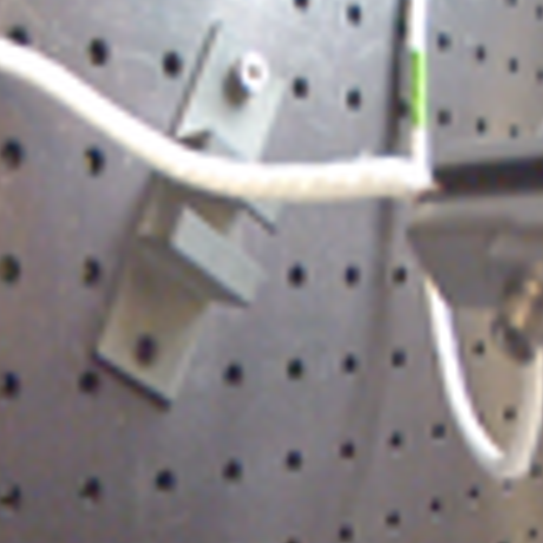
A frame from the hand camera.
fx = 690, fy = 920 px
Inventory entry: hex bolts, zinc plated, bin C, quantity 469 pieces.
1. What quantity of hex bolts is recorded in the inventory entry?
The recorded quantity is 469 pieces.
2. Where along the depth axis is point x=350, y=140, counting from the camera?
25 centimetres
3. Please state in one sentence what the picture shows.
The picture shows a slanted grey bracket on a perforated metal panel, with white cabling and part of a grey object at the right.
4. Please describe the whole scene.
A grey metal panel with rows of dark round holes fills the background, and a pale grey bracket is mounted on it at a slant. A thick white cable passes in front of the bracket towards a grey object at the right edge. Thinner white lines run above and below that object, and the upper one has a green section.
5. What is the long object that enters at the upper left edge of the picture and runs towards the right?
It is a thick white cable.
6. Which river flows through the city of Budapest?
The Danube
